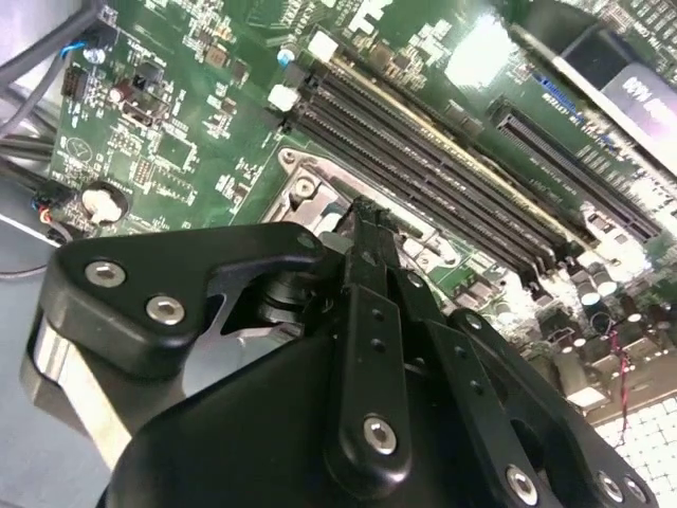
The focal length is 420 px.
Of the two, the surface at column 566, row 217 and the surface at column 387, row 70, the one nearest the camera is the surface at column 387, row 70.
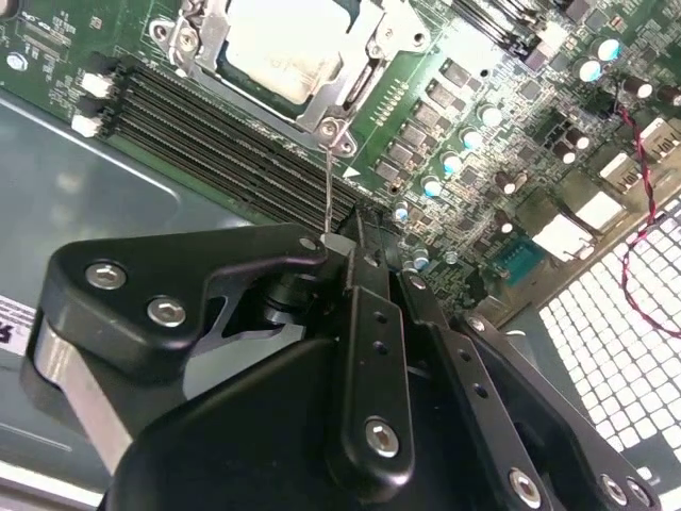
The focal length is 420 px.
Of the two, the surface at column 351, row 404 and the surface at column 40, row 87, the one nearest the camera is the surface at column 351, row 404.
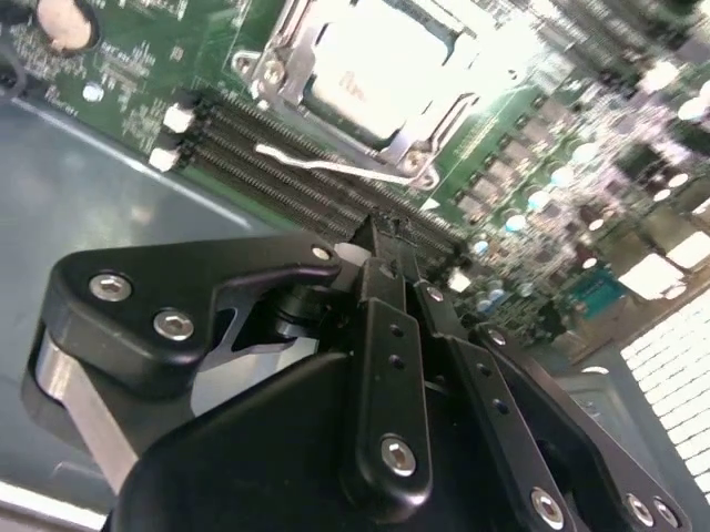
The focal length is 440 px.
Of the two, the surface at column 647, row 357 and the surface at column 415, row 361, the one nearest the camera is the surface at column 415, row 361.
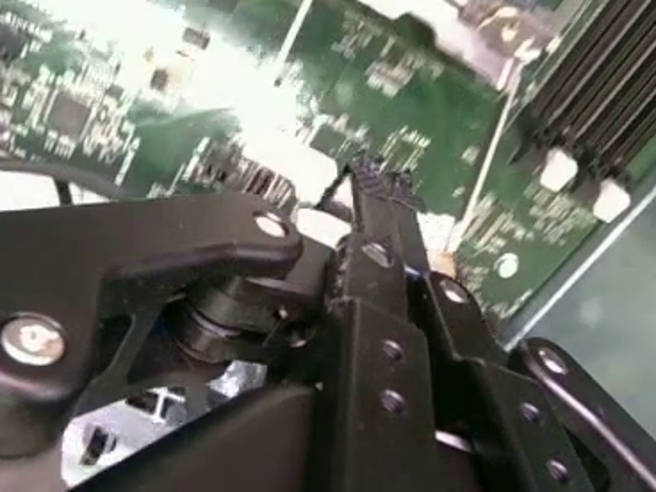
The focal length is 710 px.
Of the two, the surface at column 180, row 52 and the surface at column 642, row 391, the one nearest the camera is the surface at column 180, row 52.
